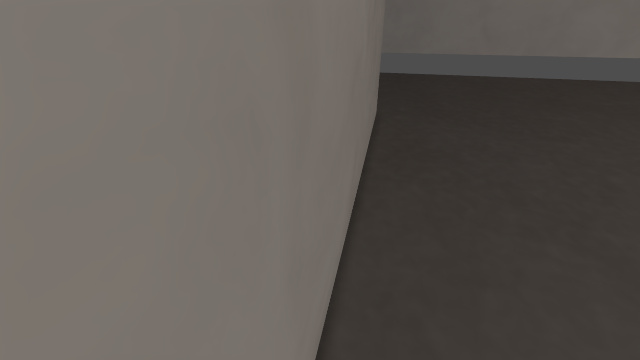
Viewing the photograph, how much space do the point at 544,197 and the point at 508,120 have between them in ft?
2.215

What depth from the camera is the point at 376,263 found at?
864 millimetres

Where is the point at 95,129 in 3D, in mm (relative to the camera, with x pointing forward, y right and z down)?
(110, -84, -19)

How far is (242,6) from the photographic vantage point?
0.198m

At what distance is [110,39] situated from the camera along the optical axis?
0.366 feet

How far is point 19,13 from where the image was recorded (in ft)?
0.277

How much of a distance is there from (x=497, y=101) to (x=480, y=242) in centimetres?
126.6

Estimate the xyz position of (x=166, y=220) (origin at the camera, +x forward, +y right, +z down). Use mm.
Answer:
(152, -80, 21)

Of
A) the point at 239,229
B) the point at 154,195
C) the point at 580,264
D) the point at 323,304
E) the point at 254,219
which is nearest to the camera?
the point at 154,195

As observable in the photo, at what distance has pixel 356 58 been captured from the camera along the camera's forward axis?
2.368 feet

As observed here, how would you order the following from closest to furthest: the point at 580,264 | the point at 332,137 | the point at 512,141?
the point at 332,137, the point at 580,264, the point at 512,141

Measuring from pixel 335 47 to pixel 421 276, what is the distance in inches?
25.59

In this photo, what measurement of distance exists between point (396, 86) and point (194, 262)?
6.989 ft

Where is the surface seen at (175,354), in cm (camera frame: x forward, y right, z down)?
(17.2, -8.5, 10.3)

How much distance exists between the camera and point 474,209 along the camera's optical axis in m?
1.034

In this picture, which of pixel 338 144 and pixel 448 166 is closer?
pixel 338 144

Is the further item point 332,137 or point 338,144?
point 338,144

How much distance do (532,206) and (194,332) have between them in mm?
1188

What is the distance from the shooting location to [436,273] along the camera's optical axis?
82.9 centimetres

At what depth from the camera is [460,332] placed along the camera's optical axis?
0.695m

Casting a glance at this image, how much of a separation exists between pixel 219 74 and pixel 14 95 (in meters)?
0.108

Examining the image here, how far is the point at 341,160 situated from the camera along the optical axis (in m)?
0.684

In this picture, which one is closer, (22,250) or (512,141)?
(22,250)
